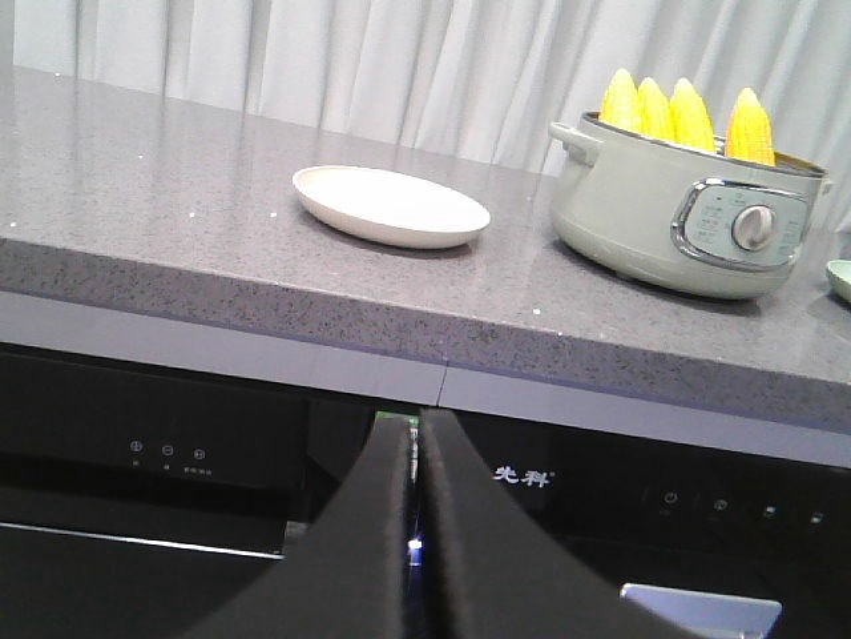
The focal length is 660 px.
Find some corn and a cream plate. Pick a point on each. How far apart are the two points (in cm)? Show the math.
Corn: at (685, 115), depth ≈ 73.2 cm
Cream plate: at (391, 205), depth ≈ 69.5 cm
Gap in the image plane ≈ 34.1 cm
Depth gap = 73.2 − 69.5 = 3.7 cm
Distance = √(gap in the image plane² + depth gap²) = √(34.1² + 3.7²) = 34.3 cm
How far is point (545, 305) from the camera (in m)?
0.542
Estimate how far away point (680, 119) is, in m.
0.731
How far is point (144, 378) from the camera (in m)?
0.508
